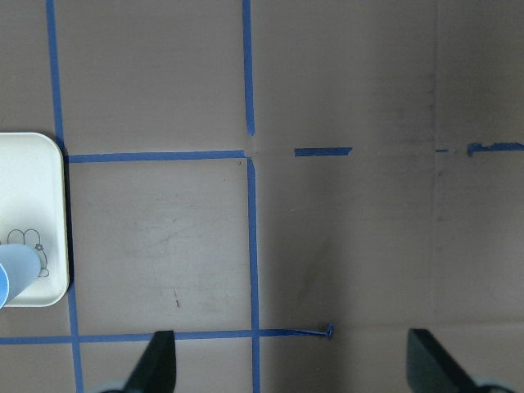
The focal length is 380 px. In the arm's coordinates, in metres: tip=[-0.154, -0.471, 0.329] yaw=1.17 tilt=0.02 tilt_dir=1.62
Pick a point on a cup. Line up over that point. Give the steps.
Cup: pixel (19, 258)
Spot straight below the gripper: (269, 216)
Gap right in the image: about -0.299 m
Gap up in the image: about -0.040 m
Image right, in the arm's axes = (cos(yaw), sin(yaw)) = (cos(1.17), sin(1.17)) = (0.390, 0.921)
Image up, in the arm's axes = (-sin(yaw), cos(yaw)) = (-0.921, 0.390)
Move = gap right * image right + gap up * image up = -0.299 * (0.390, 0.921) + (-0.040) * (-0.921, 0.390) = (-0.080, -0.291) m
Goal = tip + move = (-0.154, -0.471) + (-0.080, -0.291) = (-0.234, -0.762) m
Length of the move = sqrt((-0.080)^2 + (-0.291)^2) = 0.302 m
Lined up already (within 0.02 m)? 0.302 >= 0.02, so no
